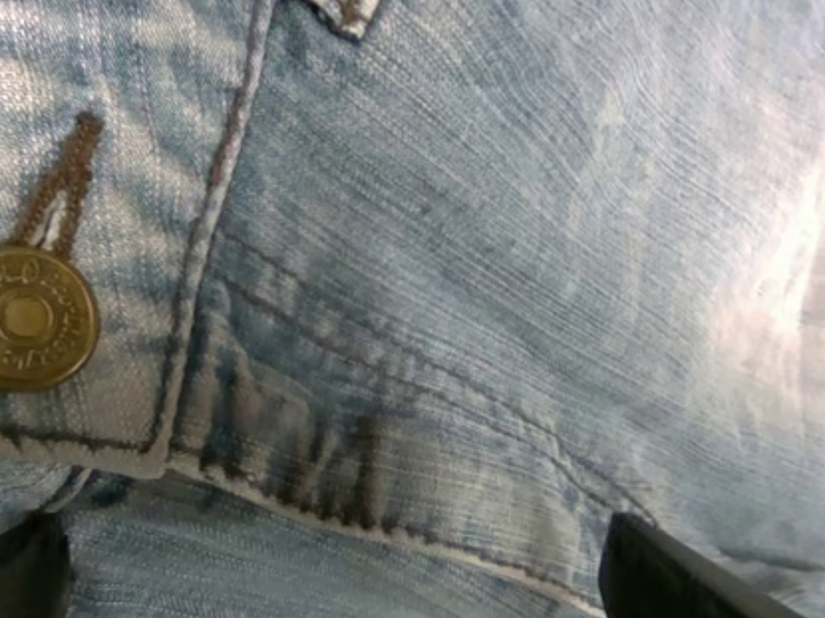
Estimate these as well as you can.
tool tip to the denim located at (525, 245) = 3.6 inches
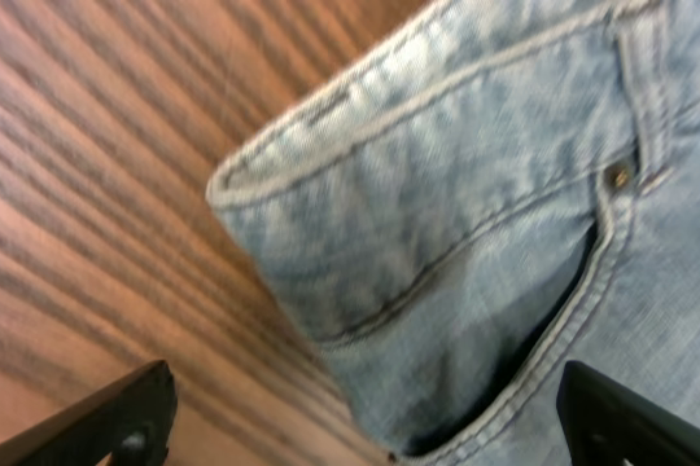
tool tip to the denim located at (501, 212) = 2.3 inches
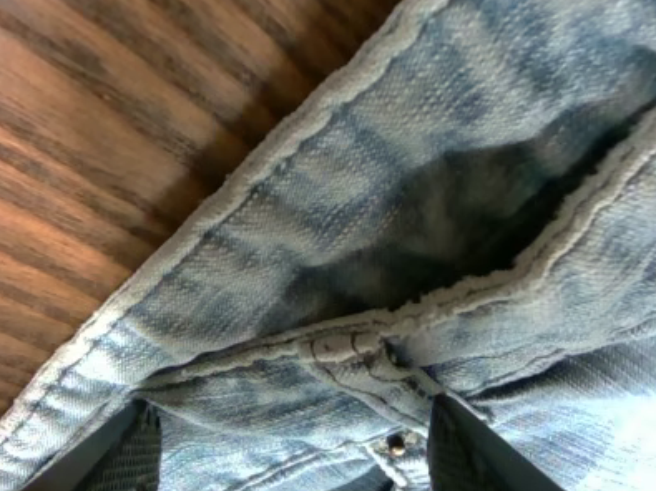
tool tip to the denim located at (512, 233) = 1.9 inches
